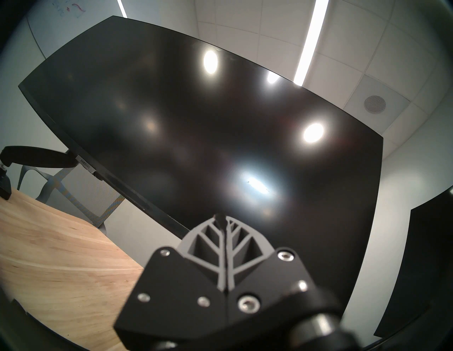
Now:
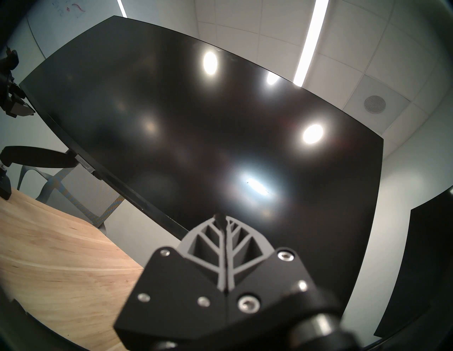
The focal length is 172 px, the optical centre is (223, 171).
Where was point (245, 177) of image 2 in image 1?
[246, 176]
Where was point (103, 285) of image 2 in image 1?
[103, 284]
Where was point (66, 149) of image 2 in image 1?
[66, 149]
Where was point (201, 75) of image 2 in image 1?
[202, 75]
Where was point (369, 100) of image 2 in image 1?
[369, 100]
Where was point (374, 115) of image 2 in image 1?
[374, 115]
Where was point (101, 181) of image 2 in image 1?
[101, 182]
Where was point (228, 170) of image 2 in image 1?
[227, 171]
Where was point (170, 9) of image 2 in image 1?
[170, 9]
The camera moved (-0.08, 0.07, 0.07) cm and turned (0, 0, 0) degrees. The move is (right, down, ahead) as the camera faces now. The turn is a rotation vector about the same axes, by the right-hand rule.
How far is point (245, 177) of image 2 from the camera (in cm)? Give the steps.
Match in image 1: (246, 176)
Lens distortion: small
With the camera's turn undone = (246, 176) rotated by (0, 0, 0) degrees = (246, 176)
Disparity in x = 246 - 245 = 1 px, too small to triangulate
Depth ≈ 23.9 cm
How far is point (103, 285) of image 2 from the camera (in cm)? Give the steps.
Match in image 1: (103, 284)
Lens distortion: too large to triangulate
Depth ≈ 35.0 cm
